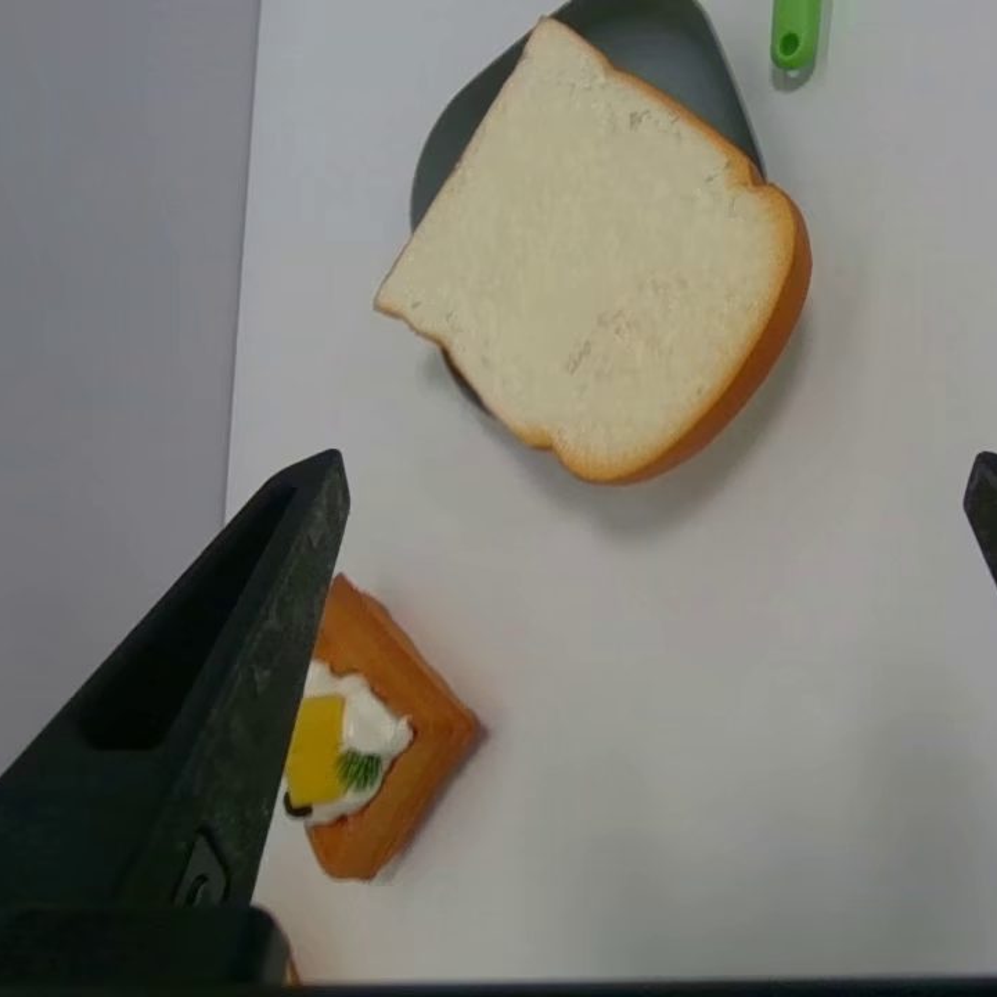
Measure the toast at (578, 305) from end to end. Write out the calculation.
Real size ≈ 10.4 cm
Opposite edges: (500, 420), (705, 121)
Size in the image = √((705 - 500)² + (420 - 121)²) = 363 px
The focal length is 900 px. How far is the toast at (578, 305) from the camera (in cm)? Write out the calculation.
Distance = focal length · real size / size in the image = 900 · 10.4 / 363 = 25.8 cm
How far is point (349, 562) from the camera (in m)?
0.388
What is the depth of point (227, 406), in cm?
44.5
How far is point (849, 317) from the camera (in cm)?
26.4
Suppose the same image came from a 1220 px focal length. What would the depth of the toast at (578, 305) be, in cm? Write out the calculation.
Distance = focal length · real size / size in the image = 1220 · 10.4 / 363 = 35.0 cm
